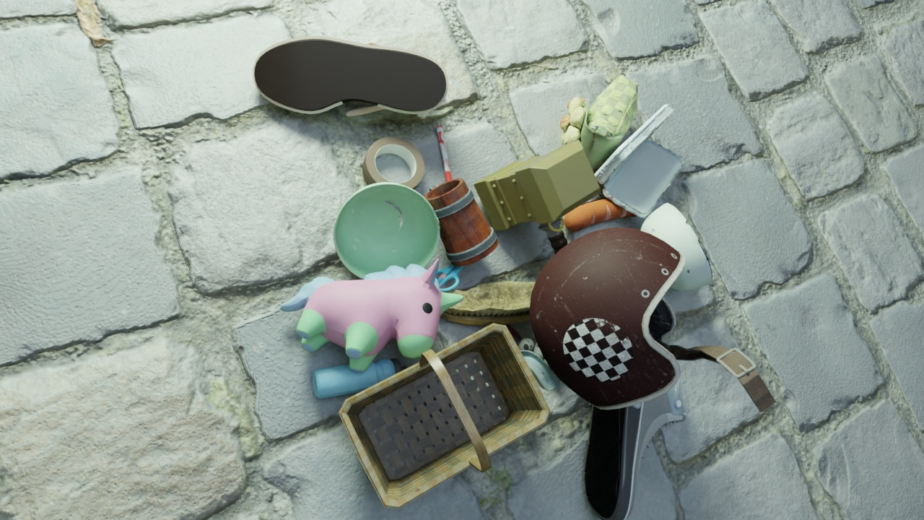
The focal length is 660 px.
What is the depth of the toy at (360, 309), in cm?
90.9
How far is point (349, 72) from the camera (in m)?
0.984
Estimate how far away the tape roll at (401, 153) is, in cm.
103.9
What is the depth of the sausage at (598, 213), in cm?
114.5
